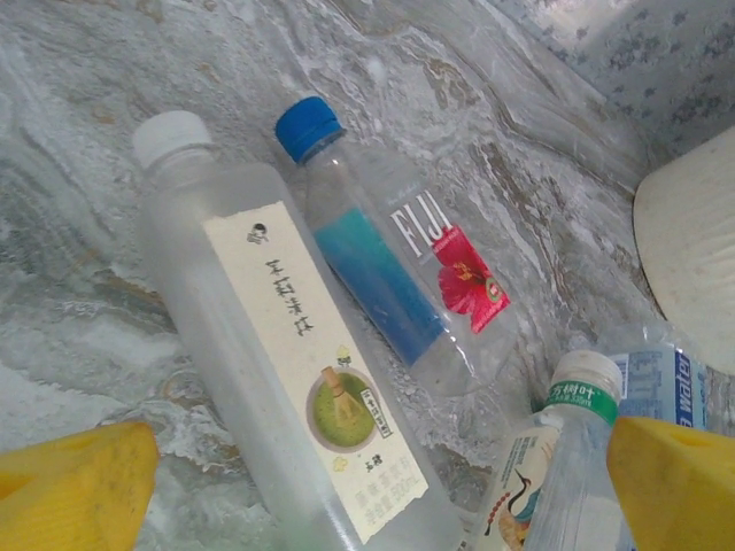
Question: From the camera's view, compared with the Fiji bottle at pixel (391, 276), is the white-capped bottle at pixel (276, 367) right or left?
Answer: left

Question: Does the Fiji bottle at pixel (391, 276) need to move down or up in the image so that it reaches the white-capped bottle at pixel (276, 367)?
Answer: down

